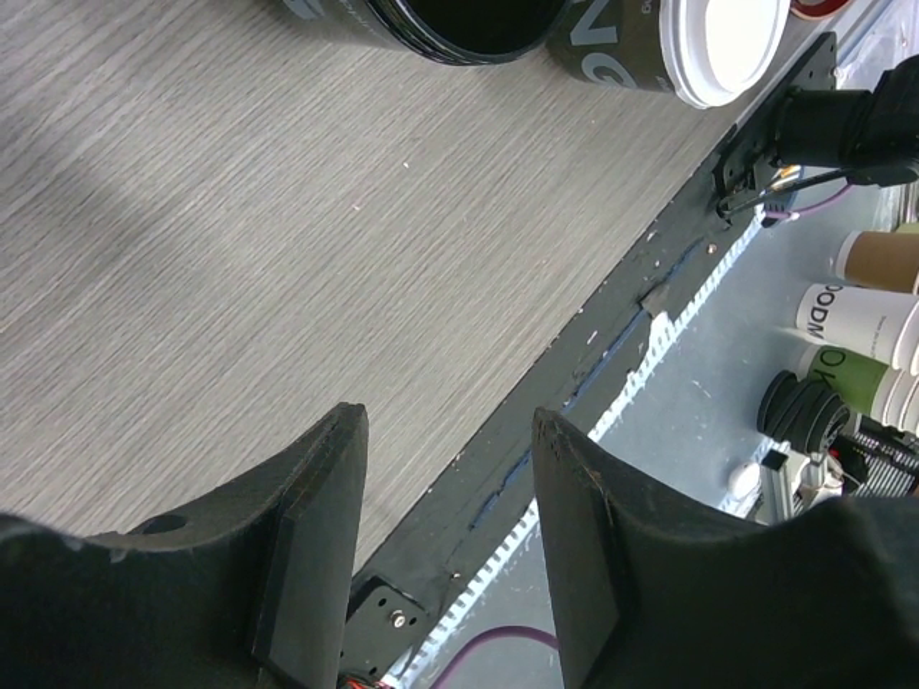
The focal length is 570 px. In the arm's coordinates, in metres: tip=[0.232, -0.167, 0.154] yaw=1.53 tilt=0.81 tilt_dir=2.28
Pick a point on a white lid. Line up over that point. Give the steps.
White lid: pixel (720, 43)
Where the gripper would land: (255, 299)
Gap right in the image ≈ 0.181 m
Gap up in the image ≈ 0.108 m
Image right, in the arm's axes = (cos(yaw), sin(yaw)) = (cos(1.53), sin(1.53)) = (0.041, 0.999)
Image up, in the arm's axes = (-sin(yaw), cos(yaw)) = (-0.999, 0.041)
Move = gap right * image right + gap up * image up = 0.181 * (0.041, 0.999) + 0.108 * (-0.999, 0.041) = (-0.100, 0.185) m
Target = tip + move = (0.232, -0.167) + (-0.100, 0.185) = (0.132, 0.018) m
Length of the move = sqrt((-0.100)^2 + 0.185^2) = 0.210 m
Lined up already (within 0.02 m)? 0.210 >= 0.02, so no
